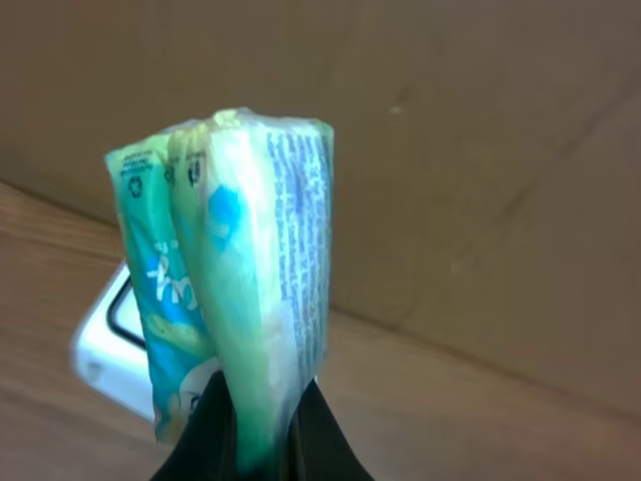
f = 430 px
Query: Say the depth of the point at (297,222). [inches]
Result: 3 in
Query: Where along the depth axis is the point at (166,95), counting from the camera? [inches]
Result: 12 in
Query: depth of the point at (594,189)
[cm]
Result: 28 cm
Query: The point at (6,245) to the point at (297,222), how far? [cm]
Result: 38 cm
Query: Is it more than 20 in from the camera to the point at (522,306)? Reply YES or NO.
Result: NO
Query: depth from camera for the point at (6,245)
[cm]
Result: 35 cm
